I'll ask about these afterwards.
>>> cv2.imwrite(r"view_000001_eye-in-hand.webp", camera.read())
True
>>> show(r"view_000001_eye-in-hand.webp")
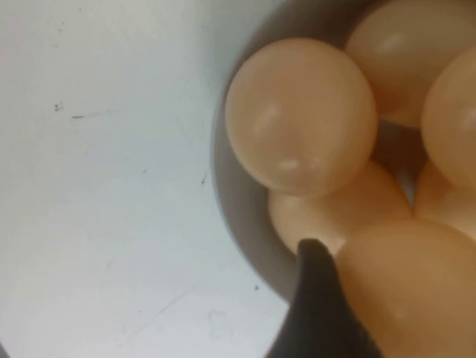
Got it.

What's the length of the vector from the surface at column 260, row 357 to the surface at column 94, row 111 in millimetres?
About 141 mm
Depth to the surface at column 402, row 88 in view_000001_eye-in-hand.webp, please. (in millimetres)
About 134 mm
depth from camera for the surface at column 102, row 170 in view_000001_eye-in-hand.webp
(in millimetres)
About 234 mm
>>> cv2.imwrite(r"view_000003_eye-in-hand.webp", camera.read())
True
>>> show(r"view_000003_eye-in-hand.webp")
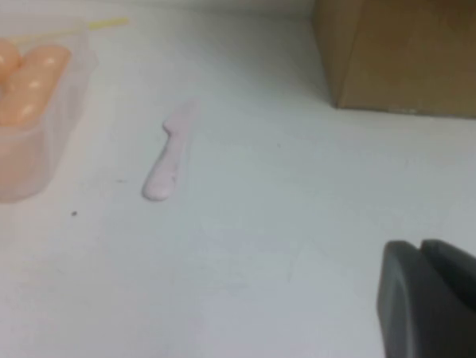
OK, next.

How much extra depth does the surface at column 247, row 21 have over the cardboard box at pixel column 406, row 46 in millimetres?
About 240 mm
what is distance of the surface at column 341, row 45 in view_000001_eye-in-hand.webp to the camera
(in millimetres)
About 161 mm
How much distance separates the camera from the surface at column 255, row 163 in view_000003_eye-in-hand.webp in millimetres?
About 400 mm
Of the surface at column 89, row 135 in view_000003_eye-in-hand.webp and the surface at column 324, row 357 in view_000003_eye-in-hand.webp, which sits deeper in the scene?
The surface at column 89, row 135 in view_000003_eye-in-hand.webp
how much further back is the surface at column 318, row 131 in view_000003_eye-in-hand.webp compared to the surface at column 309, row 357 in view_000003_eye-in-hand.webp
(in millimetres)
About 196 mm
